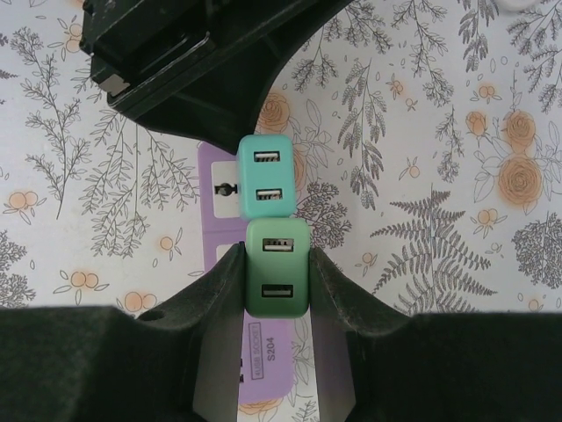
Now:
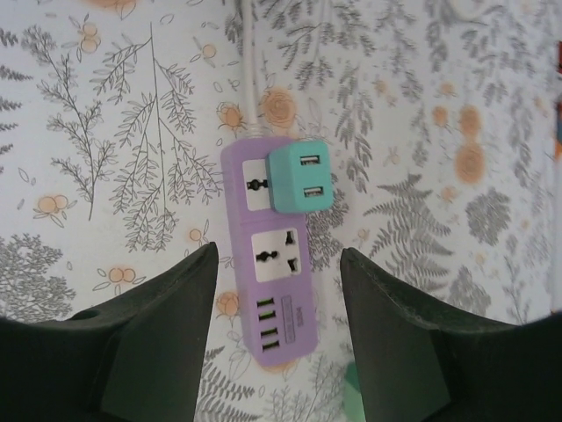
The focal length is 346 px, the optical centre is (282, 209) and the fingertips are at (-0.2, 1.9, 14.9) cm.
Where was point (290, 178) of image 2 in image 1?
[243, 177]
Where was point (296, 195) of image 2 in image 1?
[246, 197]
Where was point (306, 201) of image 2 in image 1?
[258, 205]
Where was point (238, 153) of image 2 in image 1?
[207, 153]
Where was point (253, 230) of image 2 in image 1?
[219, 241]
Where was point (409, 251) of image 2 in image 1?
[431, 284]
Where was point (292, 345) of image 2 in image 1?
[260, 381]
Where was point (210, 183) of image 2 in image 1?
[187, 188]
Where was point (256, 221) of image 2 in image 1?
[224, 231]
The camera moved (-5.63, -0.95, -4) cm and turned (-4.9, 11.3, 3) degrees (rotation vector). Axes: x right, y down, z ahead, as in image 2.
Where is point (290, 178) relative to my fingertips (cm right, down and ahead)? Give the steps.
Same point in image 1: (243, 177)
Lens distortion: small
With the camera's turn undone = (243, 177) rotated by (4.9, -11.3, -3) degrees = (168, 149)
Shift in x = 168 − 290 = -122 px
Pixels from centre = 168 − 282 = -114 px
Depth = (focal length × move right − pixels from centre × move ahead) ÷ shift = (346 × (-5.63) − (-114) × (-4)) ÷ (-122) = (-1947.98 − 456) ÷ (-122) = -2403.98 ÷ (-122) = 19.7 cm
Right of the camera = (x − centre x) × depth ÷ focal length = (290 − 282) × 19.7 ÷ 346 = 0.5 cm
Down from the camera = (y − centre y) × depth ÷ focal length = (178 − 209) × 19.7 ÷ 346 = -1.8 cm
Offset = (right, down, depth) − fingertips = (0.5, -1.8, 19.7) − (-0.2, 1.9, 14.9) = (0.7, -3.7, 4.8) cm
Would closing now pinch that exact spot? no
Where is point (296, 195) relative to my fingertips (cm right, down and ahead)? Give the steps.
Same point in image 1: (246, 197)
Lens distortion: small
With the camera's turn undone = (246, 197) rotated by (4.9, -11.3, -3) degrees = (173, 170)
Shift in x = 173 − 296 = -123 px
Pixels from centre = 173 − 282 = -109 px
Depth = (focal length × move right − pixels from centre × move ahead) ÷ shift = (346 × (-5.63) − (-109) × (-4)) ÷ (-123) = (-1947.98 − 436) ÷ (-123) = -2383.98 ÷ (-123) = 19.4 cm
Right of the camera = (x − centre x) × depth ÷ focal length = (296 − 282) × 19.4 ÷ 346 = 0.8 cm
Down from the camera = (y − centre y) × depth ÷ focal length = (195 − 209) × 19.4 ÷ 346 = -0.8 cm
Offset = (right, down, depth) − fingertips = (0.8, -0.8, 19.4) − (-0.2, 1.9, 14.9) = (1.0, -2.7, 4.5) cm
Would closing now pinch that exact spot? no
